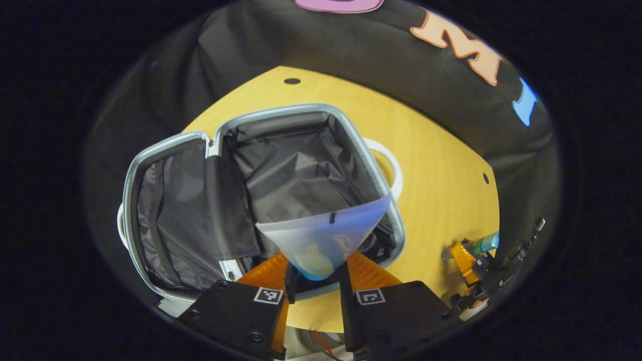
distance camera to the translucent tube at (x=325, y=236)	0.069 m.
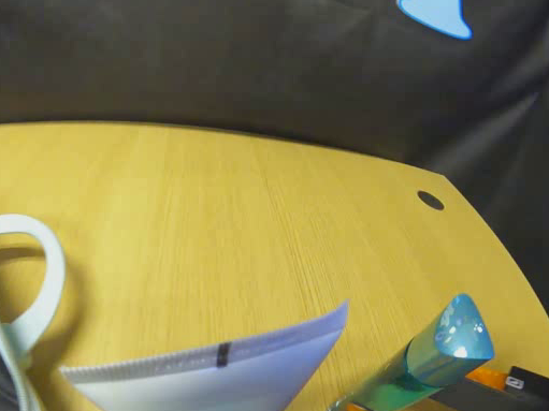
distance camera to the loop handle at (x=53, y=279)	0.188 m.
